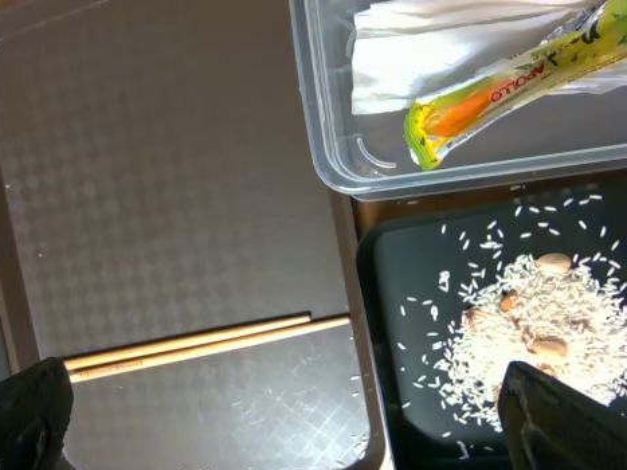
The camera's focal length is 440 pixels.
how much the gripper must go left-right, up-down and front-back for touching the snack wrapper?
17.5 centimeters to the right, then 7.5 centimeters up, then 18.0 centimeters forward
